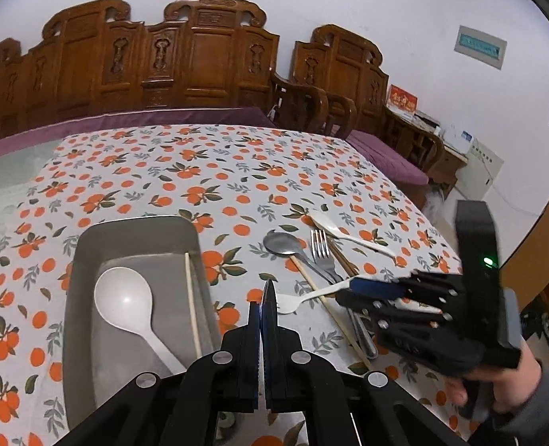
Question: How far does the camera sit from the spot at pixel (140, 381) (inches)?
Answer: Approx. 2.2 inches

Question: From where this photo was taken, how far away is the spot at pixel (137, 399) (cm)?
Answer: Approx. 4.9 centimeters

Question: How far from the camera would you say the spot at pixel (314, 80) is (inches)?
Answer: Approx. 49.5 inches

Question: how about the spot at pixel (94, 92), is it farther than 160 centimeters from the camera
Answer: No

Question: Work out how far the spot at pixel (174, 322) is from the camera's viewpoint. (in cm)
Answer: Approx. 19.9 centimeters

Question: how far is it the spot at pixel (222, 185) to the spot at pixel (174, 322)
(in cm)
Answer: Approx. 24.6 centimeters

